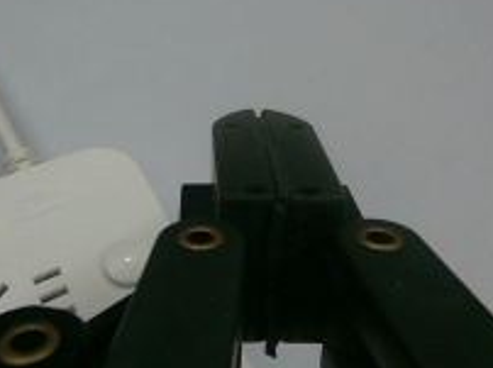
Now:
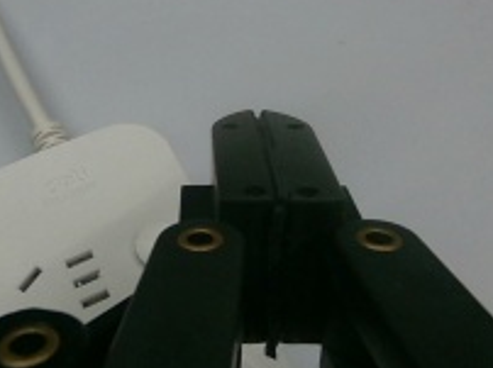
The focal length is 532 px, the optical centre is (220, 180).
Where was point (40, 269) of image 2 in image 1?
[6, 286]
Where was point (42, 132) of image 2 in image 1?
[15, 158]
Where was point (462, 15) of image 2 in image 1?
[422, 54]
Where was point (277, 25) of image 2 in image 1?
[247, 63]
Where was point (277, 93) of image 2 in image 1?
hidden
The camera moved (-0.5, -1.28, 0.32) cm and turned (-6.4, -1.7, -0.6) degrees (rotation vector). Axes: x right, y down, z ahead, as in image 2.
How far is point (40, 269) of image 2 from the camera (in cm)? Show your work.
In image 1: (6, 286)
Lens distortion: small
Corrected for the turn = (6, 286) rotated by (6.4, 1.7, 0.6) degrees = (27, 222)
Shift in y = 222 - 269 = -47 px
Pixels from centre = 222 - 180 = 42 px
Depth = (focal length * move down - pixels from centre * move ahead) / shift = (532 * (-1.28) - 42 * 0.32) / (-47) = (-680.96 - 13.44) / (-47) = -694.4 / (-47) = 14.8 cm
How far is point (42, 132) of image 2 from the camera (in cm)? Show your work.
In image 1: (15, 158)
Lens distortion: small
Corrected for the turn = (15, 158) rotated by (6.4, 1.7, 0.6) degrees = (31, 96)
Shift in y = 96 - 132 = -36 px
Pixels from centre = 96 - 180 = -84 px
Depth = (focal length * move down - pixels from centre * move ahead) / shift = (532 * (-1.28) - (-84) * 0.32) / (-36) = (-680.96 - (-26.88)) / (-36) = -654.08 / (-36) = 18.2 cm
